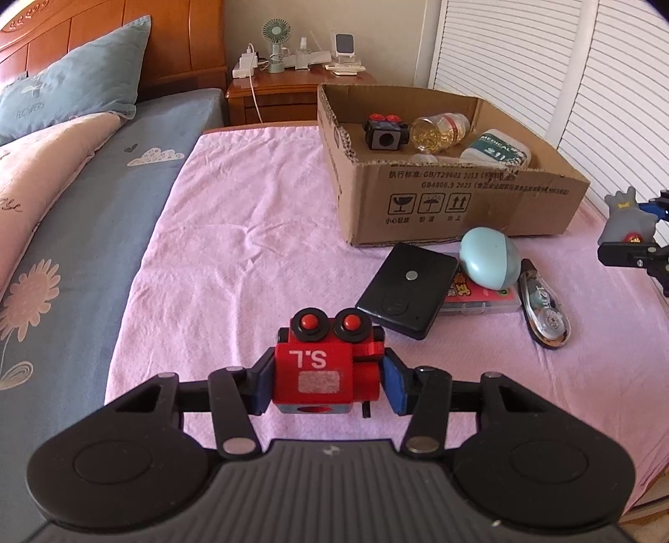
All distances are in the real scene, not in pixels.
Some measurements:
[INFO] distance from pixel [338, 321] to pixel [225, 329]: 92 millimetres
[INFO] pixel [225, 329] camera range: 195 millimetres
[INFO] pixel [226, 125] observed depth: 828 millimetres
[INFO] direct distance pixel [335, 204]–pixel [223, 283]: 129 millimetres
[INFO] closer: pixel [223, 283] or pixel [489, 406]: pixel [489, 406]
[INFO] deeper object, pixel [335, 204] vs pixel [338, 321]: pixel [335, 204]
